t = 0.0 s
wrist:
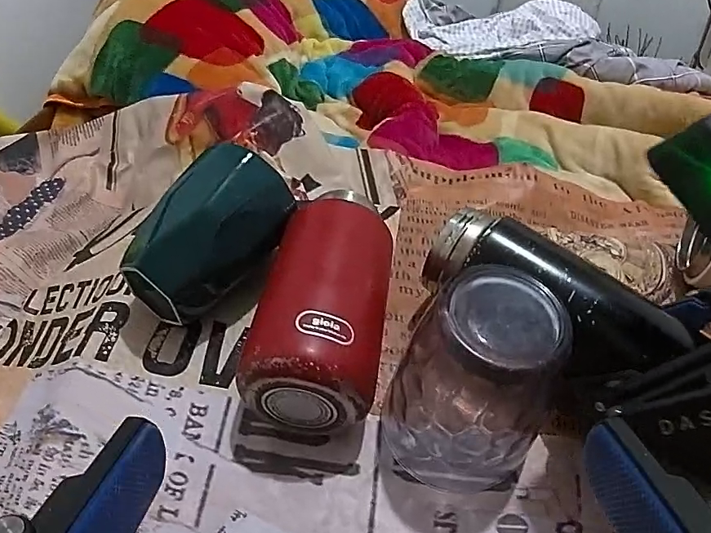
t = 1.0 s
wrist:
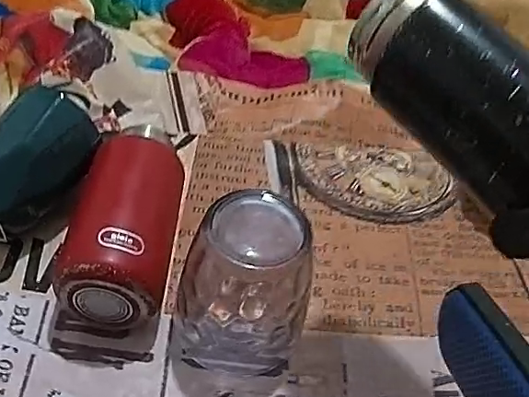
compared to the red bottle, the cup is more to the right in this shot.
